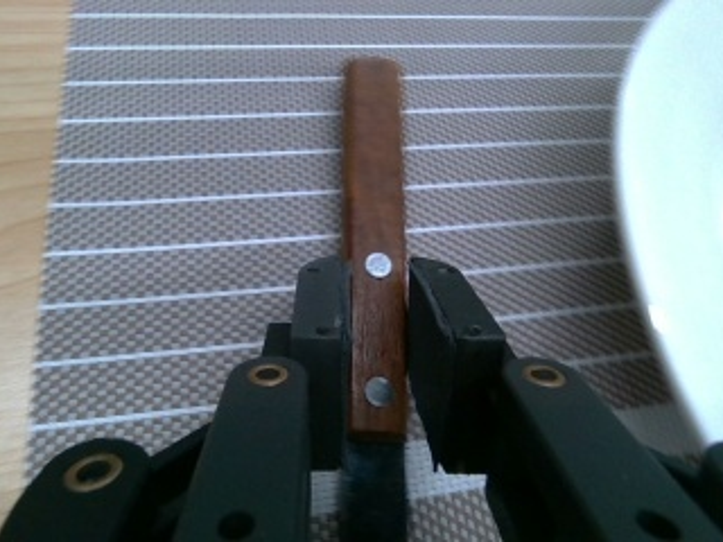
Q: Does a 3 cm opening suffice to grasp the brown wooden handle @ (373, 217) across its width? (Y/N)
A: Y
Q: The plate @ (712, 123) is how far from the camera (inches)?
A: 4.4 in
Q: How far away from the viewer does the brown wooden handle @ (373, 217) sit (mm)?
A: 102 mm
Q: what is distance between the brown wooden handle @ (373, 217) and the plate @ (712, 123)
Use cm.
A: 8.4 cm
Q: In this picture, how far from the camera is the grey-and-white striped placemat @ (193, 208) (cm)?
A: 12.2 cm
